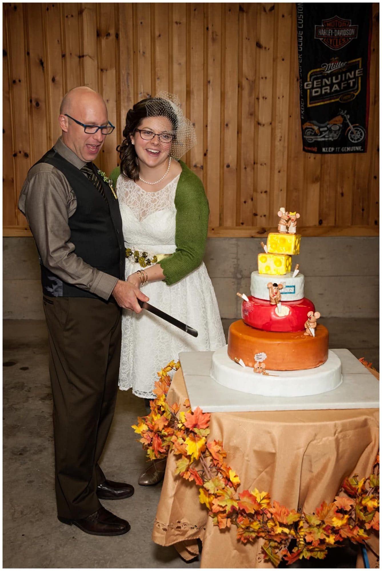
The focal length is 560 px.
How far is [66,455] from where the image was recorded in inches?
93.3

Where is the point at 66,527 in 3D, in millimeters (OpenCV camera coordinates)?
(-558, 1084, 2496)

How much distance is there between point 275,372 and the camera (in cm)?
185

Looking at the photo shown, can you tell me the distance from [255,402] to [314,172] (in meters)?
4.39

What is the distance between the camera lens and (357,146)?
5715 mm

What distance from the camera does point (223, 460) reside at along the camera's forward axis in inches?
69.1

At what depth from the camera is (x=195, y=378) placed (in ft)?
6.59

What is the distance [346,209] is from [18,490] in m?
4.32

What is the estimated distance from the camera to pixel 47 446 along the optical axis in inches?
129

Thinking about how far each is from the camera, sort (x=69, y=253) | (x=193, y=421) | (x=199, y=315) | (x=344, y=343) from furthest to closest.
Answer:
1. (x=344, y=343)
2. (x=199, y=315)
3. (x=69, y=253)
4. (x=193, y=421)

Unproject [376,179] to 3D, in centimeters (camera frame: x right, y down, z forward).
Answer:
(194, -111, 582)

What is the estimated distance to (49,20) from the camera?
5.41 metres

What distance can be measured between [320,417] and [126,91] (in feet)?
15.0

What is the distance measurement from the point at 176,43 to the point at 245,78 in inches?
29.8

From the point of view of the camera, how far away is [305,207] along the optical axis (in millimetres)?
5789

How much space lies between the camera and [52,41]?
545 cm

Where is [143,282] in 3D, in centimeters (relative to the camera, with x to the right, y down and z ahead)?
(-21, -1, 250)

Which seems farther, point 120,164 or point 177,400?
point 120,164

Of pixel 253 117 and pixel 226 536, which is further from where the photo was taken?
pixel 253 117

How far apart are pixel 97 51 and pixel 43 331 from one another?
2.81 m

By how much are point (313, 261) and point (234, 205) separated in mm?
1020

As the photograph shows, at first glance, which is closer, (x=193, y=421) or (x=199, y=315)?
(x=193, y=421)

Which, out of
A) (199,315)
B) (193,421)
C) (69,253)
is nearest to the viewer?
(193,421)
